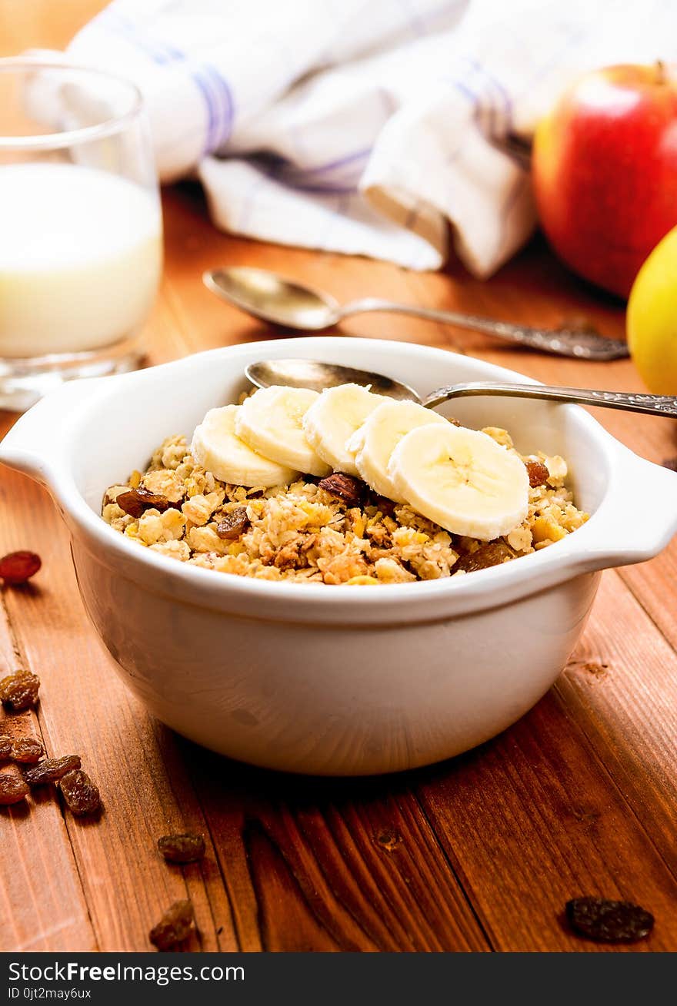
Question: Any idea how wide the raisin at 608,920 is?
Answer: roughly 0.8 centimeters

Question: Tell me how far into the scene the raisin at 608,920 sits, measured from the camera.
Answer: roughly 35.3 centimeters

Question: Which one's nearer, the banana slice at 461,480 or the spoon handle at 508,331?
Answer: the banana slice

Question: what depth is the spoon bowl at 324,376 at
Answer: roughly 43.8 centimeters

